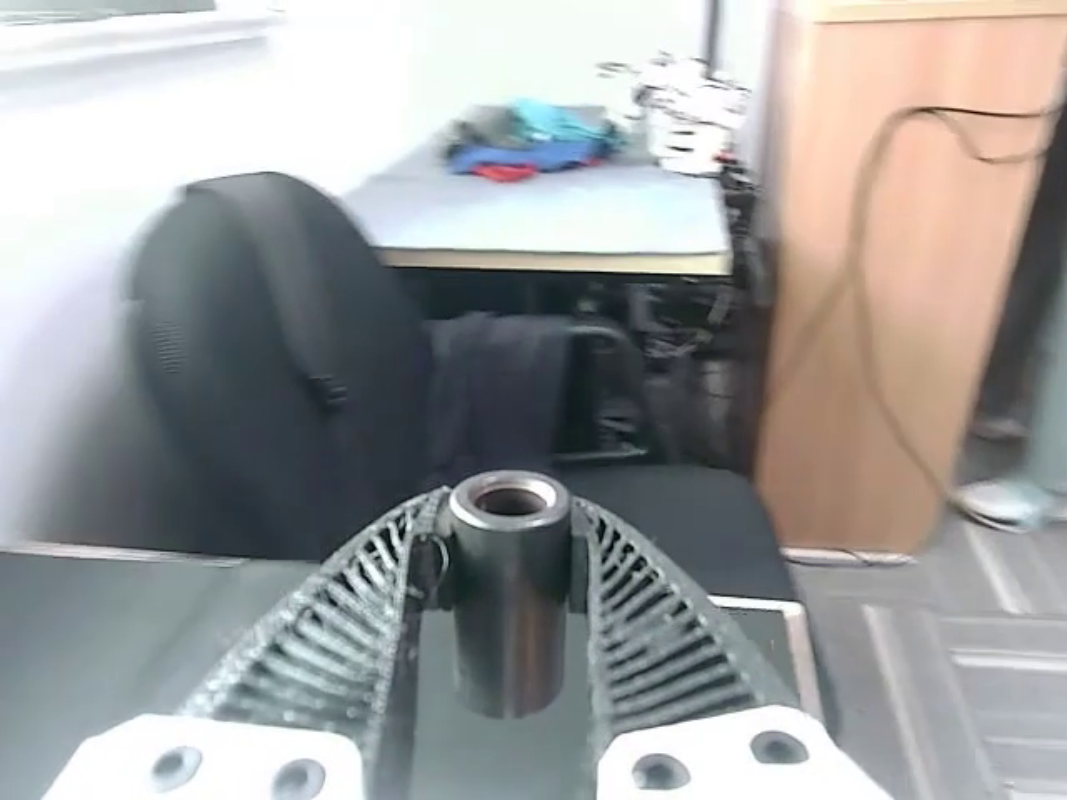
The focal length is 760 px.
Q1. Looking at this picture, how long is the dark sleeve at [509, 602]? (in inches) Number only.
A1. 1.7

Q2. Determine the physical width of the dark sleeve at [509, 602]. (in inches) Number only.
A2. 0.8

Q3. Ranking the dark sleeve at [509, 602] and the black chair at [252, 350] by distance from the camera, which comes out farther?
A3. black chair

